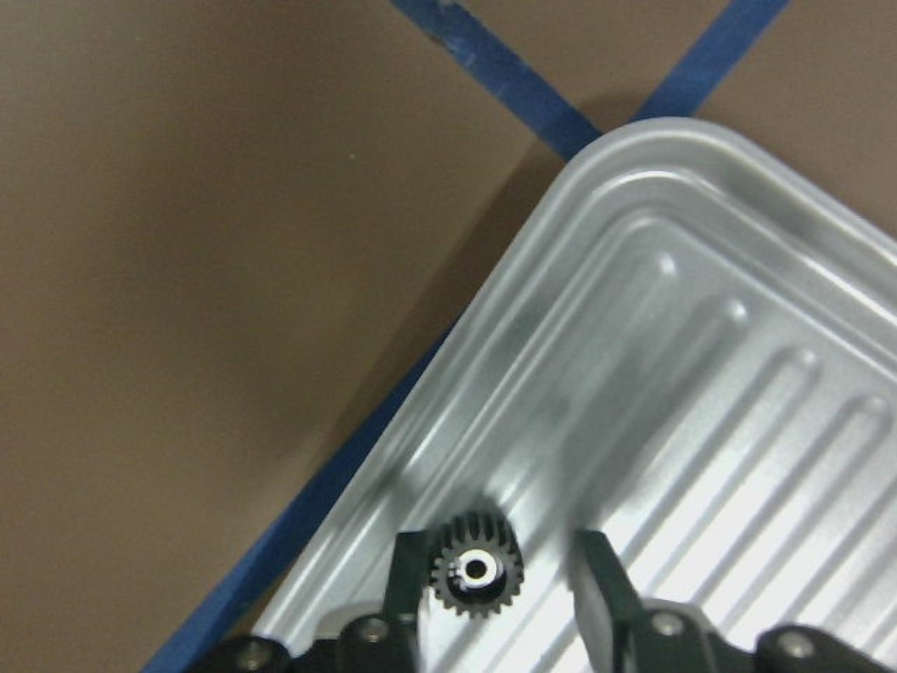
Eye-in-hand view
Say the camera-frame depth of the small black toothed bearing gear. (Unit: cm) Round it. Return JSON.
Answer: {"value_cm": 15}
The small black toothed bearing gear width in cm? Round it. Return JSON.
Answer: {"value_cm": 2}
